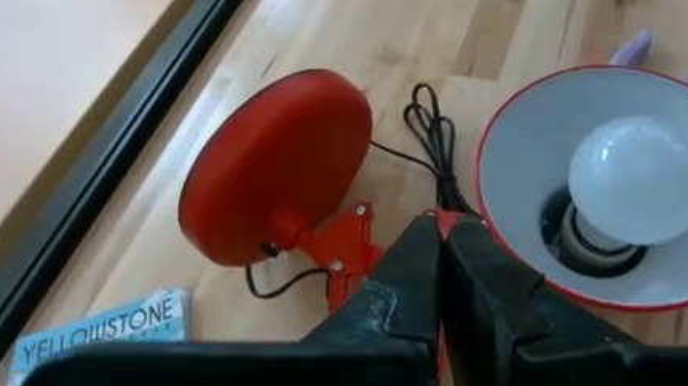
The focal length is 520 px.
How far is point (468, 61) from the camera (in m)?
0.467
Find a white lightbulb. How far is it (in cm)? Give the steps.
Location: (640, 181)
Opposite edges: (589, 135), (684, 230)
Size in pixels = sqrt((684 - 589)**2 + (230 - 135)**2) = 134 px
True size ~ 5.8 cm
Distance = focal length * true size / size in pixels = 520 * 5.8 / 134 = 22.5 cm
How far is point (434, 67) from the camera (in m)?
0.474
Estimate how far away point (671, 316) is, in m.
0.318
